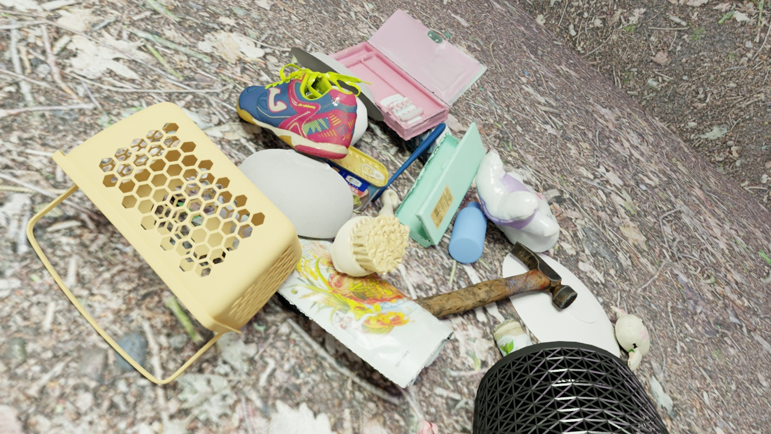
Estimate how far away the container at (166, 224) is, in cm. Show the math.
Opposite edges: (56, 151), (232, 332)
True size ≈ 21.2 cm
Size in the image = √((232 - 56)² + (332 - 151)²) = 252 px
Focal length ≈ 550 px
Depth = focal length × true size / size in the image = 550 × 21.2 / 252 = 46.3 cm
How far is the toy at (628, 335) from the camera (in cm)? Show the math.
Opposite edges: (611, 306), (637, 367)
True size ≈ 10.2 cm
Size in the image = √((637 - 611)² + (367 - 306)²) = 66 px
Depth = focal length × true size / size in the image = 550 × 10.2 / 66 = 85.0 cm
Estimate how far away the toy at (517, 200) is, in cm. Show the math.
Opposite edges: (477, 170), (554, 246)
True size ≈ 16.6 cm
Size in the image = √((554 - 477)² + (246 - 170)²) = 108 px
Depth = focal length × true size / size in the image = 550 × 16.6 / 108 = 84.5 cm
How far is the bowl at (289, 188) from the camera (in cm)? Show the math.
Opposite edges: (258, 151), (334, 236)
True size ≈ 12.7 cm
Size in the image = √((334 - 258)² + (236 - 151)²) = 114 px
Depth = focal length × true size / size in the image = 550 × 12.7 / 114 = 61.3 cm
